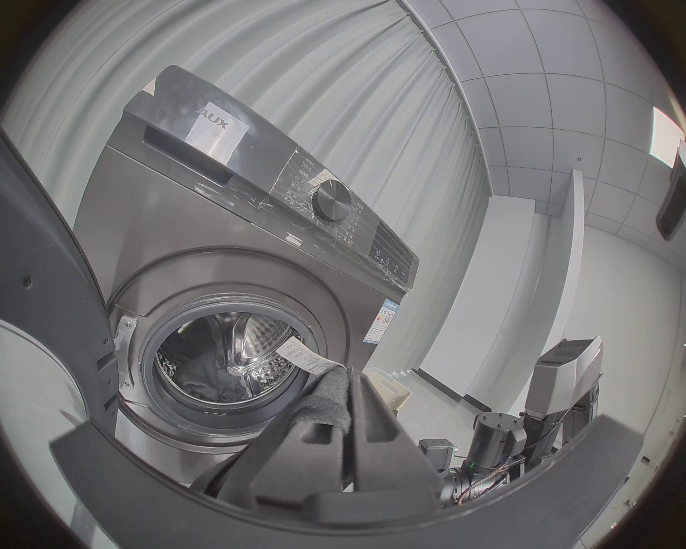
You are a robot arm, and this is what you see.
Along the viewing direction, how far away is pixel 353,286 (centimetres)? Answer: ~33.2 cm
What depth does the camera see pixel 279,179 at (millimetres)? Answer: ~205 mm
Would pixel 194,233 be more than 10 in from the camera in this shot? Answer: Nope
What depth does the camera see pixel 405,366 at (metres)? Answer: ~1.966 m
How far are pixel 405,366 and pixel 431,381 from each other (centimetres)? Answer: ~53.2 cm
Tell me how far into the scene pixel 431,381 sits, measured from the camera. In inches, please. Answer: ~81.0 in
